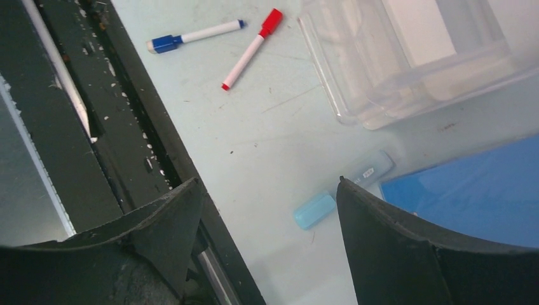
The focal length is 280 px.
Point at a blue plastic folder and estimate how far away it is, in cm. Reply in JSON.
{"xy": [474, 195], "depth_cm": 28.0}
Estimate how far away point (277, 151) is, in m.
0.302
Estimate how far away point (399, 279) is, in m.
0.077
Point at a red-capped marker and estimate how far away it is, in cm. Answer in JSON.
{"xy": [274, 19], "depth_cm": 29.9}
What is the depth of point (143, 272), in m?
0.080
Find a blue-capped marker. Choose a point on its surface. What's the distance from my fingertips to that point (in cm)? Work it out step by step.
Where the fingertips would meet: pixel (268, 183), depth ≈ 14.9 cm
Blue-capped marker: pixel (165, 44), depth ≈ 30.3 cm
Ahead = object depth − fingertip depth = 30.3 − 14.9 = 15.4 cm
Right of the fingertips ≈ -11.7 cm
Down from the fingertips ≈ -13.8 cm
Straight-line distance = √(ahead² + right² + down²) = √(15.4² + (-11.7)² + (-13.8)²) = 23.8 cm
